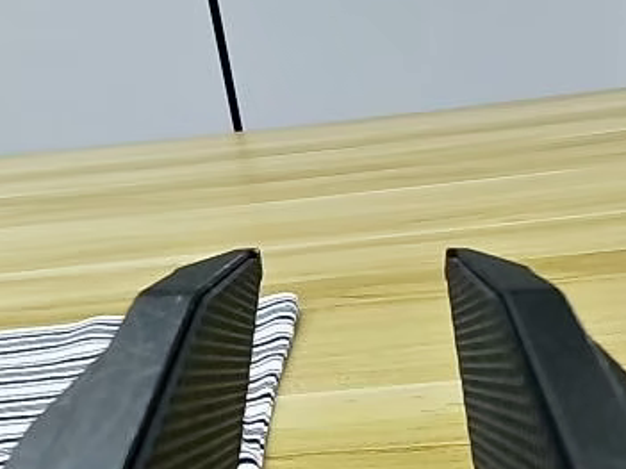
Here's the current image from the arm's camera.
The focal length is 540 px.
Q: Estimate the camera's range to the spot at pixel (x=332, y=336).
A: From the viewpoint of this photo, the spot at pixel (x=332, y=336) is 331mm away.
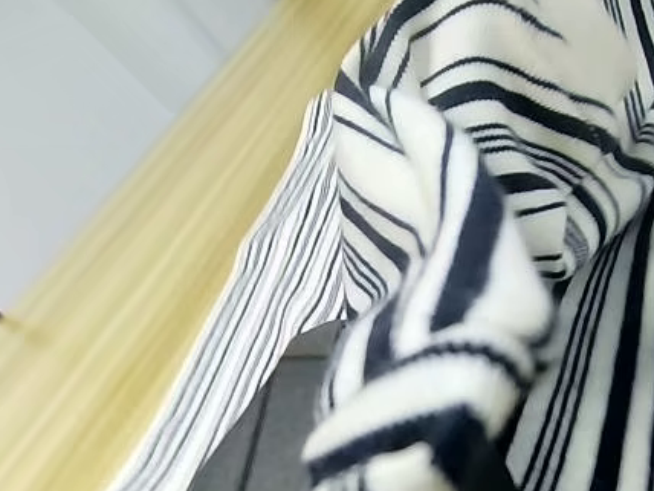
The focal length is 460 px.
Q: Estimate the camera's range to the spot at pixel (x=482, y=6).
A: From the viewpoint of this photo, the spot at pixel (x=482, y=6) is 84mm away.
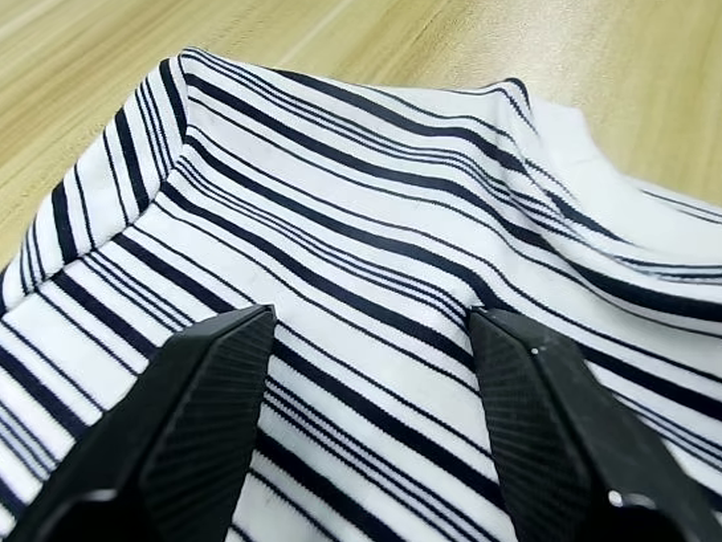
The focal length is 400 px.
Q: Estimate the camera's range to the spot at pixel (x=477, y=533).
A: From the viewpoint of this photo, the spot at pixel (x=477, y=533) is 74mm away.
